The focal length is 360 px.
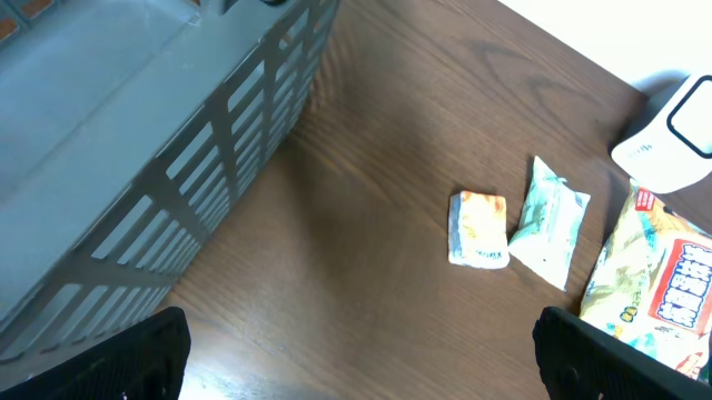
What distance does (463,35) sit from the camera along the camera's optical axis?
1.533 feet

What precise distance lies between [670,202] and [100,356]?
0.603m

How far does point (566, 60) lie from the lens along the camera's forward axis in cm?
49.6

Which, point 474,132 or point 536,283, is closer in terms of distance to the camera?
point 536,283

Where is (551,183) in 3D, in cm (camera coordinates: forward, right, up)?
(39.4, 21.1, 1.9)

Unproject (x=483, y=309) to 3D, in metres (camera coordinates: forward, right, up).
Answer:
(0.368, 0.128, -0.111)

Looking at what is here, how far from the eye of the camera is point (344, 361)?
326 millimetres

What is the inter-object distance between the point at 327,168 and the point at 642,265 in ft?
1.111

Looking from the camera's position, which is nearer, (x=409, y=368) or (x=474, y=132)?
(x=409, y=368)

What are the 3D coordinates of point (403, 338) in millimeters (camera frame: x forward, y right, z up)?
(343, 43, -131)

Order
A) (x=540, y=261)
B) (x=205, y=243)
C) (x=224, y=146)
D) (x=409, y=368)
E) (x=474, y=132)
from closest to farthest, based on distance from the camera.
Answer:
(x=224, y=146)
(x=205, y=243)
(x=409, y=368)
(x=540, y=261)
(x=474, y=132)

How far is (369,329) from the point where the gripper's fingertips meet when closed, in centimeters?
25.9

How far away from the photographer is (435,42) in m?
0.453

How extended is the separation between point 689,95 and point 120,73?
1.983ft

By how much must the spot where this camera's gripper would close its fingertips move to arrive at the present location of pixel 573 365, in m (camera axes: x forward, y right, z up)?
(-0.018, 0.048, -0.002)

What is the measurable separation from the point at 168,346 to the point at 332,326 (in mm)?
258

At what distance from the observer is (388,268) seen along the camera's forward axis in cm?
35.9

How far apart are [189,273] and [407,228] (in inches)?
8.31

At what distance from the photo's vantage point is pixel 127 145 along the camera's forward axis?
0.080m

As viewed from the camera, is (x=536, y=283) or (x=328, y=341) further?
(x=536, y=283)

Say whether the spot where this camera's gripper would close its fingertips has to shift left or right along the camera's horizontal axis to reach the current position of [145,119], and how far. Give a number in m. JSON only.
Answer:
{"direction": "left", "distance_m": 0.047}

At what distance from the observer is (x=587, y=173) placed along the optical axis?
0.448 meters

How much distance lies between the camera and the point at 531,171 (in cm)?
42.9

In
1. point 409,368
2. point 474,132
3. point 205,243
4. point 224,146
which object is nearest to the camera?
point 224,146

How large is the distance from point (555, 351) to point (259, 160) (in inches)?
9.97

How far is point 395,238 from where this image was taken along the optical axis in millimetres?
369

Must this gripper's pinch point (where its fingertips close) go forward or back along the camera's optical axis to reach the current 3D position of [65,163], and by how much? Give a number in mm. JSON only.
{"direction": "back", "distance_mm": 19}
